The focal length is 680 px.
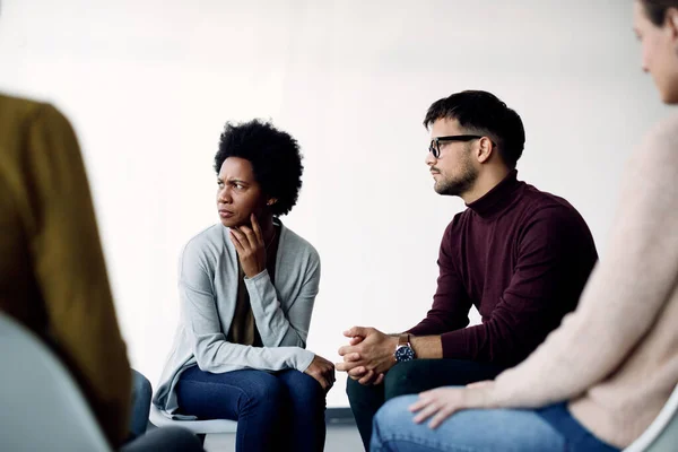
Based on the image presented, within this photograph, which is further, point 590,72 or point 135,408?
point 590,72

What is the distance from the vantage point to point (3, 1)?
3.69 metres

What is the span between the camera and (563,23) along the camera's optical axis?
423 cm

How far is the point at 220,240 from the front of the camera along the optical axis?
7.22 feet

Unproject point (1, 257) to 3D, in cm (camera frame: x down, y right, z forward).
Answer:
(4, -40, 81)

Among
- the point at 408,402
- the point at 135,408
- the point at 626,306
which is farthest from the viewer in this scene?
the point at 135,408

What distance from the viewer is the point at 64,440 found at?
75cm

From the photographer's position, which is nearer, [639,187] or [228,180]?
[639,187]

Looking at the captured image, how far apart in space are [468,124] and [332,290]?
192cm

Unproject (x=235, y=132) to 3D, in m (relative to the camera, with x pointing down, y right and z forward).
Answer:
(-0.33, -0.36, 2.41)

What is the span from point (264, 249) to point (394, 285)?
1874 millimetres

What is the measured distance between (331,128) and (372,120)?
0.24 m

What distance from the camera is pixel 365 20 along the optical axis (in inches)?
157

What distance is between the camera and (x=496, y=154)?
7.06 feet

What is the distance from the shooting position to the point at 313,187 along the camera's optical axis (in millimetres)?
3883

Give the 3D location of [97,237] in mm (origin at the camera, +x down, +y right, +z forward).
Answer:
(15, -298, 846)

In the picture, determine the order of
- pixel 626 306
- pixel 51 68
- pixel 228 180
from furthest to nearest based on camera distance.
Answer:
1. pixel 51 68
2. pixel 228 180
3. pixel 626 306

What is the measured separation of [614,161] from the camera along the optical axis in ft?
13.9

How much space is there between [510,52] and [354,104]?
1.04 meters

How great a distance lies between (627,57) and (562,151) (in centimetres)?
79

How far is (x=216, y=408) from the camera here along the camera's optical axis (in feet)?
6.46

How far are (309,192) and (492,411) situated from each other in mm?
2863

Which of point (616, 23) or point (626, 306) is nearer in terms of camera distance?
point (626, 306)
